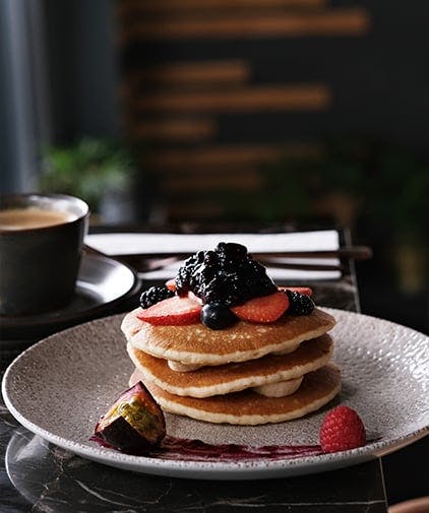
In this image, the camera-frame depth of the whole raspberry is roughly 0.773 m.
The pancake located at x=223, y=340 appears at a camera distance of 0.820 m.
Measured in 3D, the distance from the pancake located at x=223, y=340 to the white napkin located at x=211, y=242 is 0.345 m.
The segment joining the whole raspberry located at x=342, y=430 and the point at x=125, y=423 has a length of 0.100 m.
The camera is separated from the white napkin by 1.160 m.
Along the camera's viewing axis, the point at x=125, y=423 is 0.782 m out.
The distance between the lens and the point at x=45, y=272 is 0.994 m.
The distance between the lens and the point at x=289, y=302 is 0.848 m.
